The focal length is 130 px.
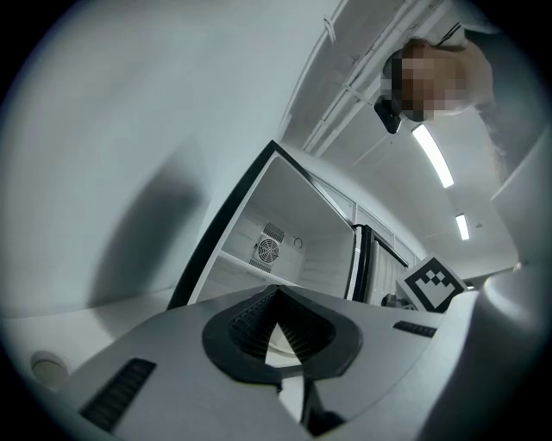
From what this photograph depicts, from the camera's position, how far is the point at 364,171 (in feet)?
7.179

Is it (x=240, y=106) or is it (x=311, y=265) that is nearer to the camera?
(x=240, y=106)

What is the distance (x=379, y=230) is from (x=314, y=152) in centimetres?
163.6

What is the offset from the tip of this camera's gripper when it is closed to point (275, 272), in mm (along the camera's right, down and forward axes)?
(-8, 131, 345)

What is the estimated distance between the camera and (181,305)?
0.427ft

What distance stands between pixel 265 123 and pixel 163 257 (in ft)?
2.730

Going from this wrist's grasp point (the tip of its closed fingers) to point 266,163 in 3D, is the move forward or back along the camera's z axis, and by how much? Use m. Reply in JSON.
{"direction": "forward", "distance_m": 0.144}

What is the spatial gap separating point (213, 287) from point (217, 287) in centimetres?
1.3

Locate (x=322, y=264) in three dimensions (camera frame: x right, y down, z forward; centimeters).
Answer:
(17.0, 15.7, 44.8)

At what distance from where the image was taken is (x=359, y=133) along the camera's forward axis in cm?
177.5

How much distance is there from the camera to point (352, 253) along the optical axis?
0.386m

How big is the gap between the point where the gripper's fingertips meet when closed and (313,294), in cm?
2.8

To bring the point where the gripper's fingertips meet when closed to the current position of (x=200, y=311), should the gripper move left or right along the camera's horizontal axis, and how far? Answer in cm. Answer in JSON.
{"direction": "left", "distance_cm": 5.3}

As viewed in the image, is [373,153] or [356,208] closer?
[356,208]

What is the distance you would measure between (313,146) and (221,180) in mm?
1666

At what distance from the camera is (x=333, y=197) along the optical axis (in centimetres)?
167.7

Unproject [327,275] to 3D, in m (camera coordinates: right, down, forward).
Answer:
(0.176, 0.182, 0.408)

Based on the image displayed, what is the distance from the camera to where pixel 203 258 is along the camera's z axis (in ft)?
0.529

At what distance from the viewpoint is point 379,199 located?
2.107 meters

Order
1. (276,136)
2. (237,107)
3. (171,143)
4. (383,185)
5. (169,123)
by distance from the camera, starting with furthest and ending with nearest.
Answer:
(383,185) → (276,136) → (237,107) → (171,143) → (169,123)

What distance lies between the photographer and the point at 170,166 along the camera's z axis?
0.223m

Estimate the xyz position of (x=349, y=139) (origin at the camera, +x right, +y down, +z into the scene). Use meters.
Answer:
(1.333, -1.495, 1.923)

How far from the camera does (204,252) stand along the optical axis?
163 millimetres

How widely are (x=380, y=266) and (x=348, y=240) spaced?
0.158 m

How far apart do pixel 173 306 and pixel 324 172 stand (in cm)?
201.8

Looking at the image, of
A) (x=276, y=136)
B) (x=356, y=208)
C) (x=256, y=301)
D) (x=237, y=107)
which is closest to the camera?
(x=256, y=301)

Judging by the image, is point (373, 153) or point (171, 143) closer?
point (171, 143)
